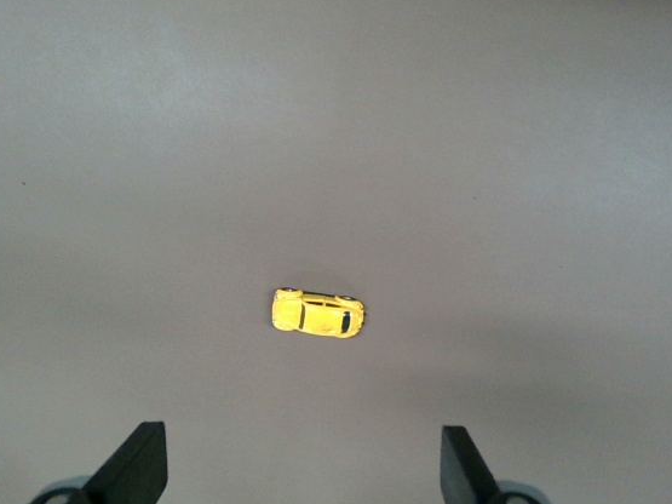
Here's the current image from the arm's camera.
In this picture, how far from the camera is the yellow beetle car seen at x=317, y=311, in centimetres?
52.5 centimetres
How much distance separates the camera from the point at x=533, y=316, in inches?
21.6 inches
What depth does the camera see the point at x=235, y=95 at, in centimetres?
52.5 centimetres
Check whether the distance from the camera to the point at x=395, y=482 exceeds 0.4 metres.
yes
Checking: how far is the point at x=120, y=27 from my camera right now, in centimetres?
52.0 centimetres
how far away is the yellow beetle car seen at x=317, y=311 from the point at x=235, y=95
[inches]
10.2 inches
